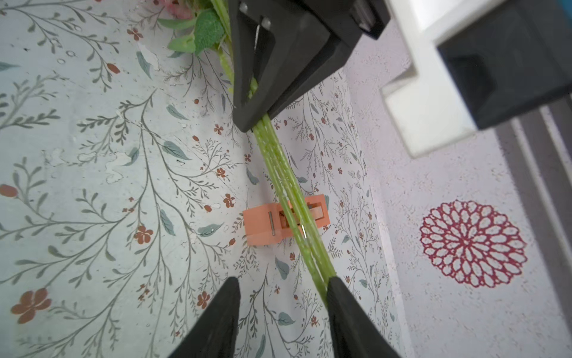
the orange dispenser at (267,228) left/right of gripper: left
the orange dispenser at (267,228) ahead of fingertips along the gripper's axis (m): 0.12
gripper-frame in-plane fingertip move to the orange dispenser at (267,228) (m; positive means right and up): (-0.02, -0.07)
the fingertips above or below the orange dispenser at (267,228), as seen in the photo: below
